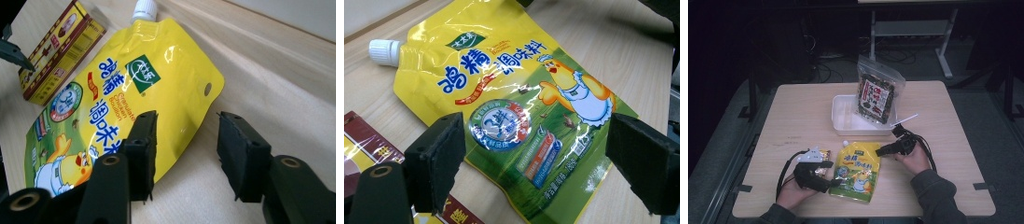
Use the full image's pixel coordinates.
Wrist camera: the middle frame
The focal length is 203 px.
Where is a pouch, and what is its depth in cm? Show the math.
Position in the image: (507, 93)
Opposite edges: (424, 20), (600, 185)
Apparent size = √((600 - 424)² + (185 - 20)²) = 241 px
True size ≈ 20.0 cm
Distance = focal length × true size / apparent size = 203 × 20.0 / 241 = 16.8 cm
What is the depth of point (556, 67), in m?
0.176
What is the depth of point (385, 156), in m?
0.110
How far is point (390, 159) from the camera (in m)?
0.109
